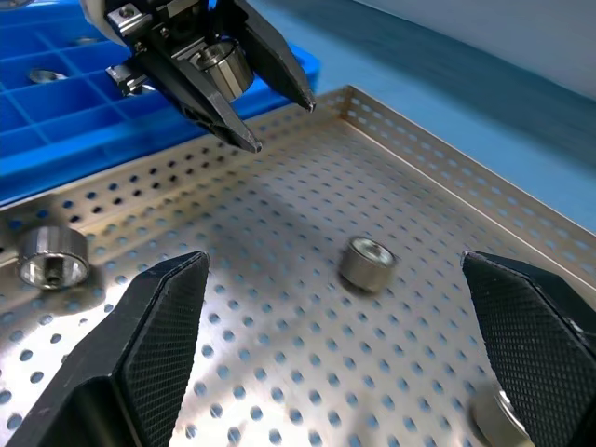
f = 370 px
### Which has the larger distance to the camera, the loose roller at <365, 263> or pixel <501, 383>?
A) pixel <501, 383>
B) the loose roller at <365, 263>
B)

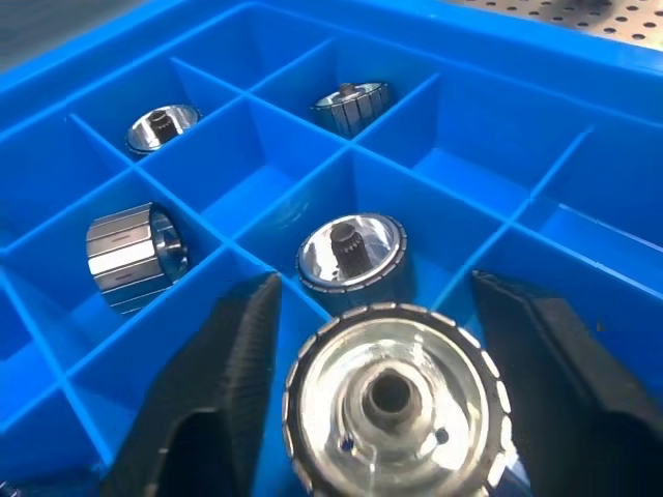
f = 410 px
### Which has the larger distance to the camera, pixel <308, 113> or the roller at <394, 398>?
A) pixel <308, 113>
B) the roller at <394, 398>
A)

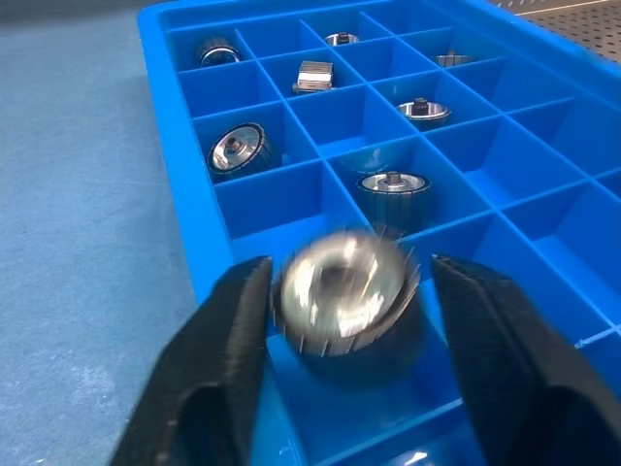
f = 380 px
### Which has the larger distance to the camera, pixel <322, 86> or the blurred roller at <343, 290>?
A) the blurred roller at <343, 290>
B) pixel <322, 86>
B)

